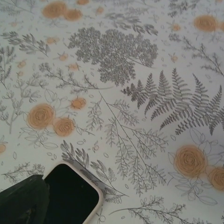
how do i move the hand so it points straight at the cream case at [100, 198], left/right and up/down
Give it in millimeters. Left: 49 mm and down: 111 mm.
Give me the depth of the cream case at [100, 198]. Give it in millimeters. 225 mm.
